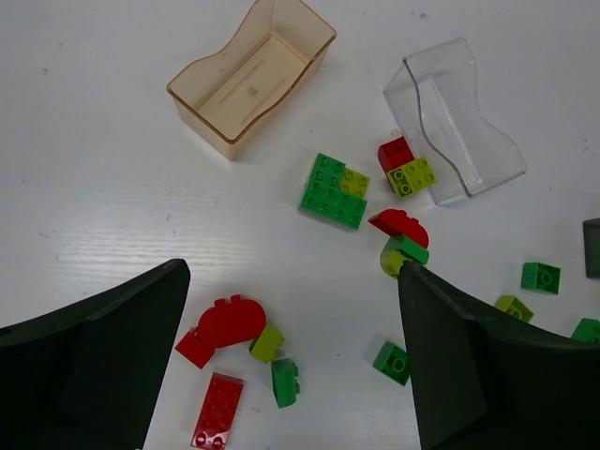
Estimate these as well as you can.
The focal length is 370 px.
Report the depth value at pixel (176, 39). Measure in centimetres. Roughly 40.0 cm
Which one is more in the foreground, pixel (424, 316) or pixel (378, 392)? Pixel (424, 316)
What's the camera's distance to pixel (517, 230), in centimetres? Roughly 44.5 cm
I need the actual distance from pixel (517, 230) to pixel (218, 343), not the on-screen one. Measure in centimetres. Roughly 37.1 cm
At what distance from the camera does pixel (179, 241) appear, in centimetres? Roughly 37.3 cm
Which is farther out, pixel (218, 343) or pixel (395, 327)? Pixel (395, 327)
